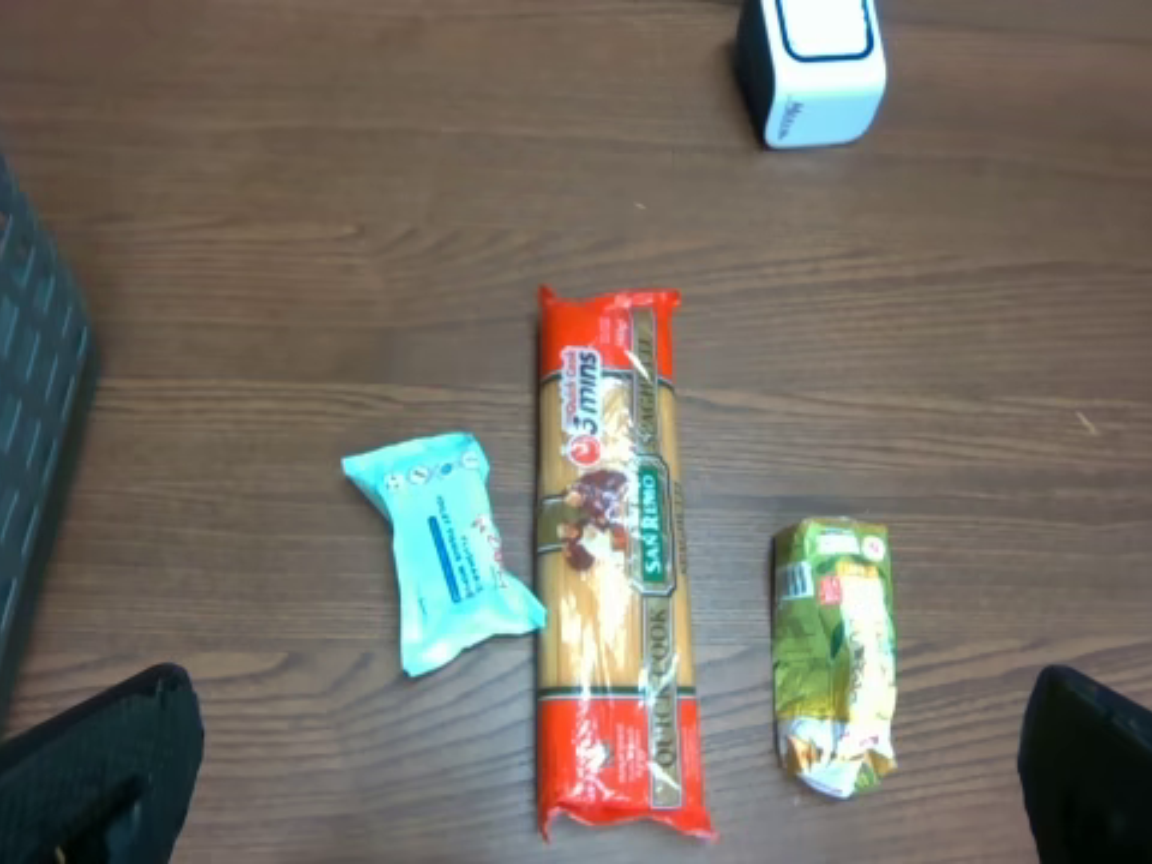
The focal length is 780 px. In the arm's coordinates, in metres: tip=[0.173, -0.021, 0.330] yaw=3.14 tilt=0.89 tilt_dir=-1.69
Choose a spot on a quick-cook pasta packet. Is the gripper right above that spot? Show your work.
Quick-cook pasta packet: pixel (620, 735)
Going straight down, the gripper lands at: (500, 771)
Offset right in the image ≈ 0.057 m
Offset up in the image ≈ 0.016 m
Image right, in the arm's axes = (cos(yaw), sin(yaw)) = (cos(3.14), sin(3.14)) = (-1.000, 0.002)
Image up, in the arm's axes = (-sin(yaw), cos(yaw)) = (-0.002, -1.000)
Move = offset right × image right + offset up × image up = 0.057 × (-1.000, 0.002) + 0.016 × (-0.002, -1.000) = (-0.057, -0.016) m
Goal = tip + move = (0.173, -0.021) + (-0.057, -0.016) = (0.116, -0.037) m
Length of the move = √((-0.057)² + (-0.016)²) = 0.059 m
Lined up (within 0.02 m)? 0.059 ≥ 0.02, so no
